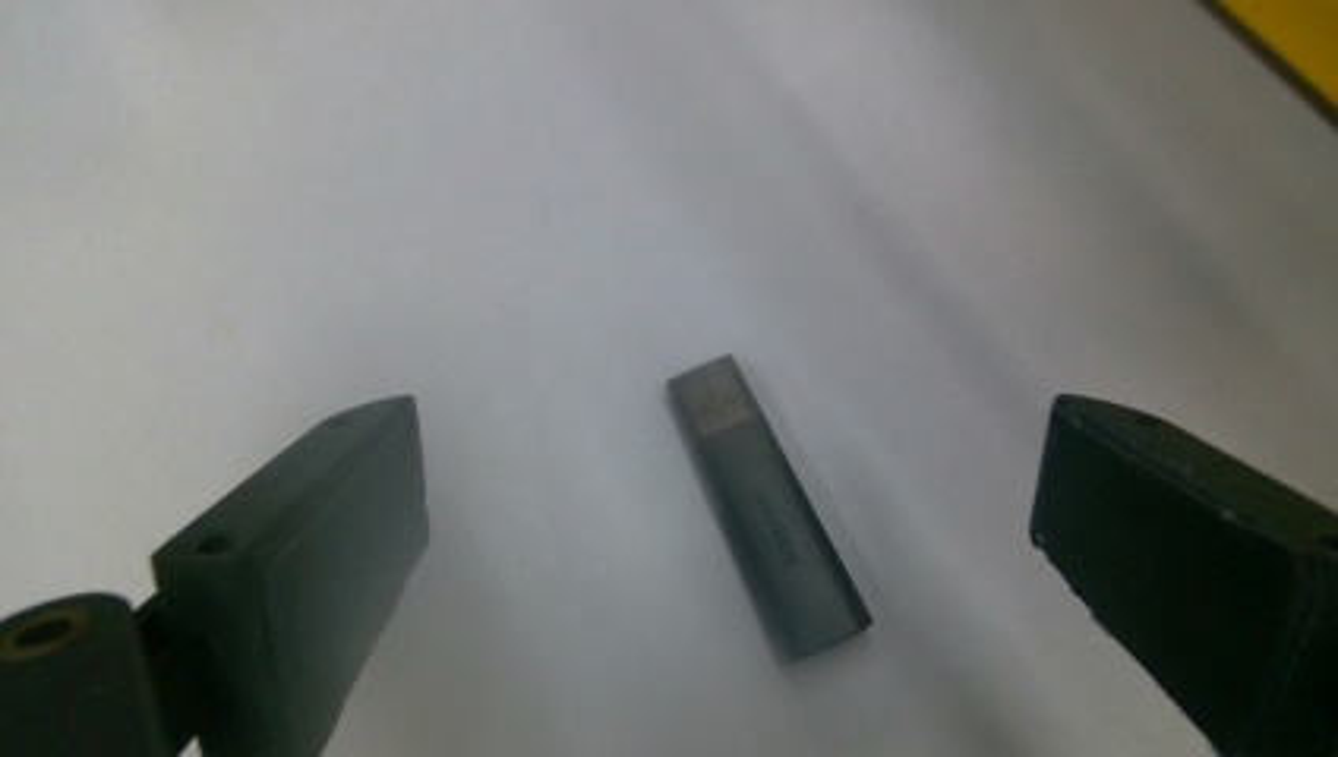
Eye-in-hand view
So how long's the stick? Give it in m.
Answer:
0.062 m
Before the grasp: does the stick fit within a 0.04 m grip aperture?
Answer:
yes
Give me the depth of the stick. Give it in m.
Answer:
0.137 m
